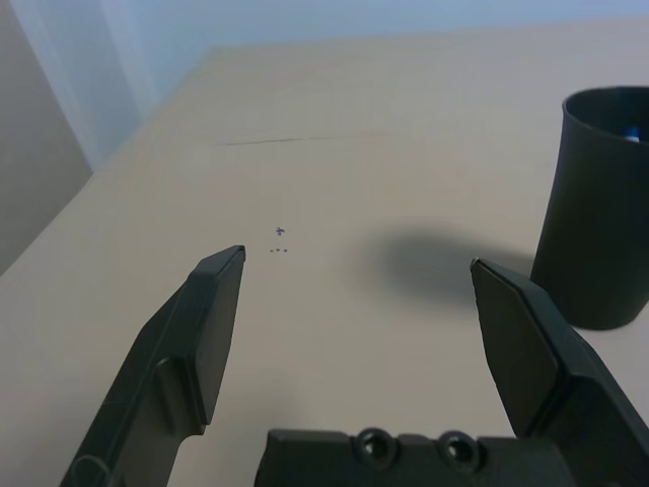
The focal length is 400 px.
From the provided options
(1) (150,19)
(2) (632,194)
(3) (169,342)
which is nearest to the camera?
(3) (169,342)

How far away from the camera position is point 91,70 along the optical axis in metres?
0.749

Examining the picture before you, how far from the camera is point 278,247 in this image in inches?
12.94

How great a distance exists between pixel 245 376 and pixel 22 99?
2.321 ft

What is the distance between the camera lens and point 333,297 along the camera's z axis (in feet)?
0.934

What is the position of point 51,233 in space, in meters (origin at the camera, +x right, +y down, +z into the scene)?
(-0.250, -0.011, 0.368)

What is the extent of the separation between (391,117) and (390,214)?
0.205 m

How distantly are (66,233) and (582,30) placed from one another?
0.865 metres

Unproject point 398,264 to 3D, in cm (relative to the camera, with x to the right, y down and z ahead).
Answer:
(5.8, 1.4, 30.5)

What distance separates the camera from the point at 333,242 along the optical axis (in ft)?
1.079

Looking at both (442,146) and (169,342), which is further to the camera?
(442,146)

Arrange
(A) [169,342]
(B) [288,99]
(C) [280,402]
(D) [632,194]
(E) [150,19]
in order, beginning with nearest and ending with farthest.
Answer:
(A) [169,342]
(D) [632,194]
(C) [280,402]
(B) [288,99]
(E) [150,19]

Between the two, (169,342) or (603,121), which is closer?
(169,342)

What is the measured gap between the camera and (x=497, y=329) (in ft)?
0.351

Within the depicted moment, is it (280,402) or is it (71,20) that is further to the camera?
(71,20)

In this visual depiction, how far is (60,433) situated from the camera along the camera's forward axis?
0.708ft

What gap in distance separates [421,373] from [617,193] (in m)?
0.138

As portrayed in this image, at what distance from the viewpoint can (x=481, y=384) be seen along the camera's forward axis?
22.9 centimetres

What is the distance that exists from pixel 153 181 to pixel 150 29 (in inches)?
20.25

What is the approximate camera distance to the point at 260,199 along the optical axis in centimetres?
38.2

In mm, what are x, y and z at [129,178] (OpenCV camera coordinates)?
(-210, -73, 434)

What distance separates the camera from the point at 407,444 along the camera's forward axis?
5.9 centimetres

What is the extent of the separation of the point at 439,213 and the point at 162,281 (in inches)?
9.19
